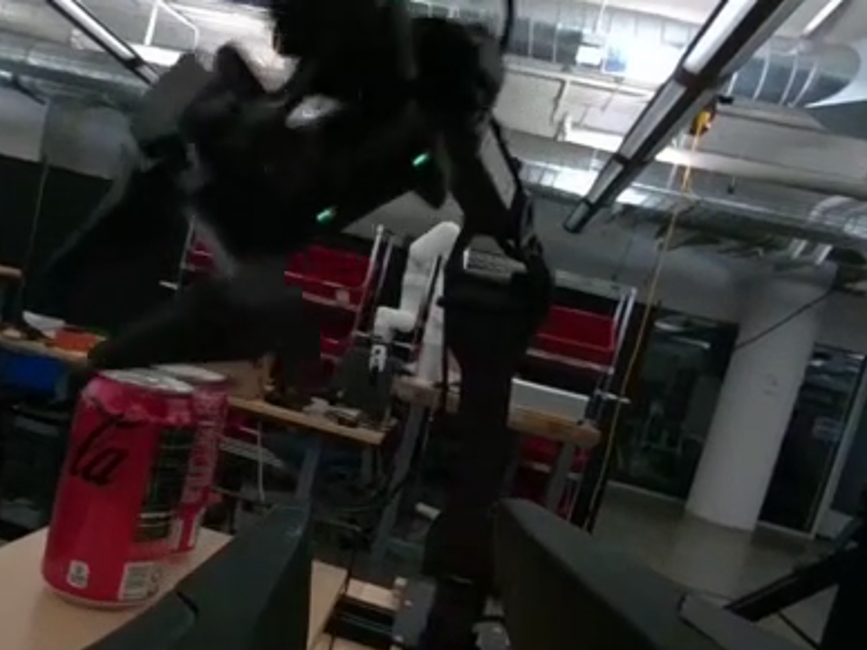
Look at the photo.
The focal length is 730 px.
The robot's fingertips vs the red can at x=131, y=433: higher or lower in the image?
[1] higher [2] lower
[2] lower
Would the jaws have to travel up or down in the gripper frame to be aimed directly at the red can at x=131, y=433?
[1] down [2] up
[1] down
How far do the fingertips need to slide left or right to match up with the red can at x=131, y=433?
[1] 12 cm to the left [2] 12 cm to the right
[1] 12 cm to the left
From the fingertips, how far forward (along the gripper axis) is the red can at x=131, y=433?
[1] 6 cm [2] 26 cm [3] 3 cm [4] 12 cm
[2] 26 cm
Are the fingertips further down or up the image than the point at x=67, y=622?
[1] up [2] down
[1] up
